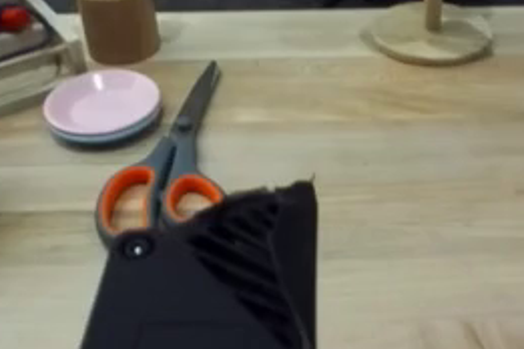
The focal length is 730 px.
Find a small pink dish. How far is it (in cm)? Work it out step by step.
Position in the image: (103, 101)
Opposite edges: (44, 112), (159, 93)
Span in the image = sqrt((159 - 44)^2 + (112 - 93)^2) = 117 px
Actual span: about 7.9 cm
Distance = focal length * actual span / span in the image = 730 * 7.9 / 117 = 49.3 cm
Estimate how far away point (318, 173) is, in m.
0.471
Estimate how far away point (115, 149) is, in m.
0.496
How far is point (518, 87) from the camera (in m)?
0.554
